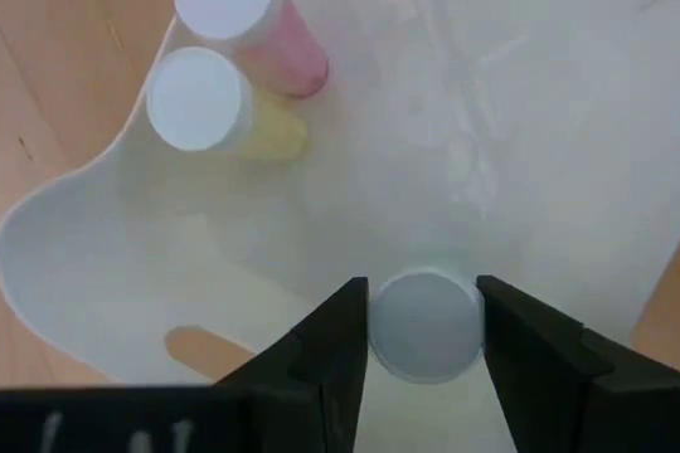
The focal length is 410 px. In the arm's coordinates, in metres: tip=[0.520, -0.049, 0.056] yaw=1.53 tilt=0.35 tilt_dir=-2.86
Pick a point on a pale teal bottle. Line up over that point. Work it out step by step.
Pale teal bottle: pixel (422, 326)
Where the gripper would land: (427, 296)
Error right in the picture: about -0.001 m
Error up in the picture: about -0.003 m
Picture right, in the arm's axes = (cos(yaw), sin(yaw)) = (cos(1.53), sin(1.53)) = (0.041, 0.999)
Picture up, in the arm's axes = (-sin(yaw), cos(yaw)) = (-0.999, 0.041)
Move = error right * picture right + error up * picture up = -0.001 * (0.041, 0.999) + (-0.003) * (-0.999, 0.041) = (0.003, -0.001) m
New position = tip + move = (0.520, -0.049) + (0.003, -0.001) = (0.523, -0.050) m
Length of the move = sqrt(0.003^2 + (-0.001)^2) = 0.003 m
Already lined up (within 0.02 m)? 0.003 < 0.02, so yes
